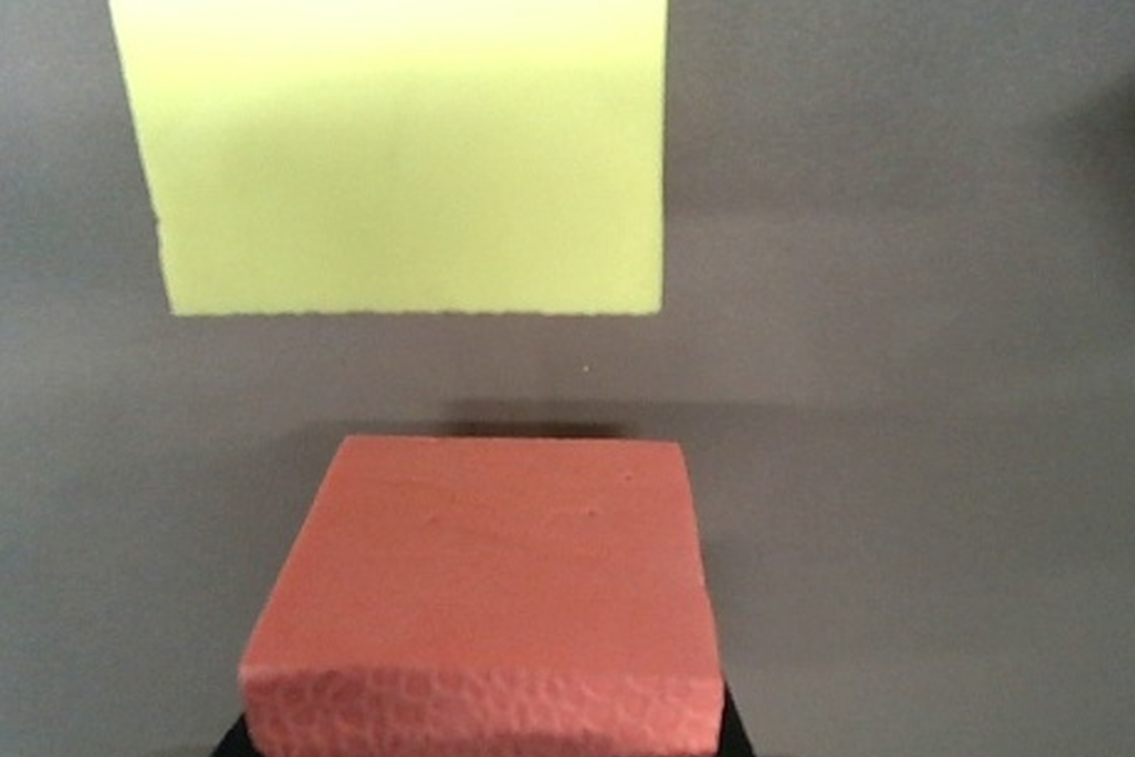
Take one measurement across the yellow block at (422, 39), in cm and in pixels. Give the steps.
Physical size ≈ 8.3 cm
Endpoints: (117, 39), (663, 39)
Size in pixels = 663 - 117 = 546 px
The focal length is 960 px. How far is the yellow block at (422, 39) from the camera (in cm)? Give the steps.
Depth = focal length * physical size / size in pixels = 960 * 8.3 / 546 = 14.6 cm
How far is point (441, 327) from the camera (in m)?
0.178
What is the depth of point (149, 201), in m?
0.157
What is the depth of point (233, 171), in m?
0.153
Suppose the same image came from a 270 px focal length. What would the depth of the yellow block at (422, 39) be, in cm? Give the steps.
Depth = focal length * physical size / size in pixels = 270 * 8.3 / 546 = 4.1 cm
